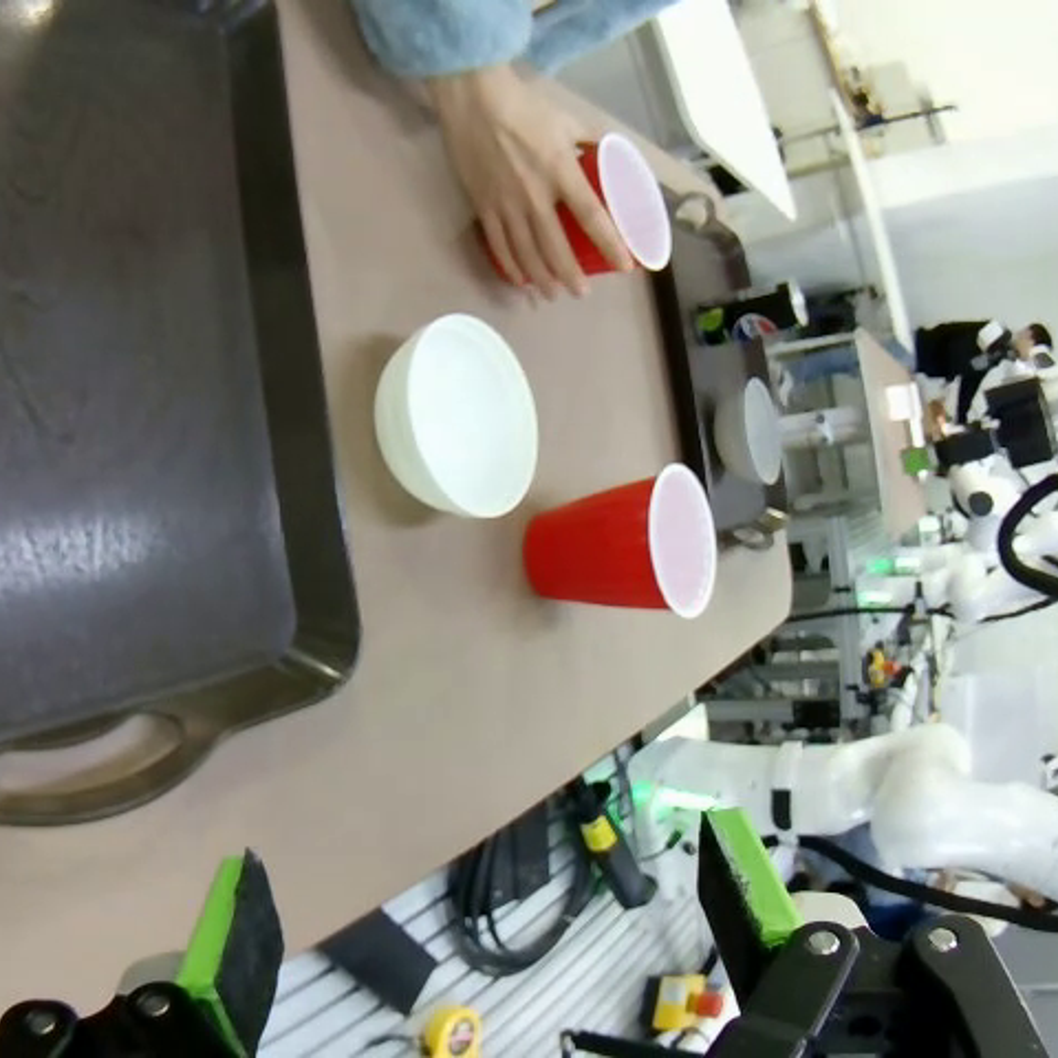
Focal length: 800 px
the depth move for the bowl @ (455, 406) to reach the tray @ (42, 501), relative to the camera, is closer
Which way the bowl @ (455, 406) moves to reach the tray @ (42, 501), left or right in the image: left.
The translation of the tray @ (42, 501) that puts it where the red cup @ (631, 545) is, in camera coordinates, is 27.1 centimeters to the right, 1.7 centimeters down and 16.9 centimeters forward.
